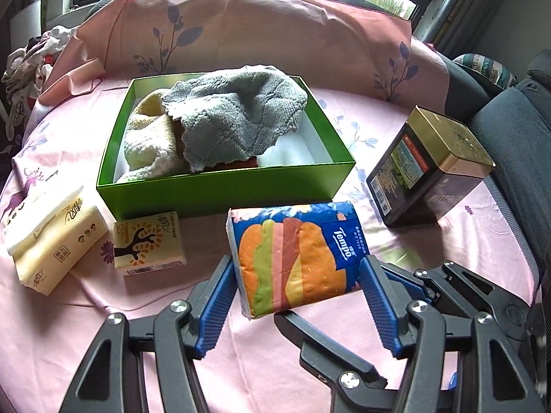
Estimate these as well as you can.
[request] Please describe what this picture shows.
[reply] A robotic gripper holds a colourful Tempo tissue pack above a pink-covered sofa, with an open green box containing cloths, a dark box with a gold top and two other packages nearby.
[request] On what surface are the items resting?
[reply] They are resting on a sofa draped with a pink, floral-patterned cover.
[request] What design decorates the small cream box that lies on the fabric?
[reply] It bears a picture of a dark tree with orange and yellow spots.
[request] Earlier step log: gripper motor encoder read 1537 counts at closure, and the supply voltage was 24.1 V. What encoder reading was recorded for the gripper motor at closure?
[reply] The recorded encoder reading was 1537 counts.
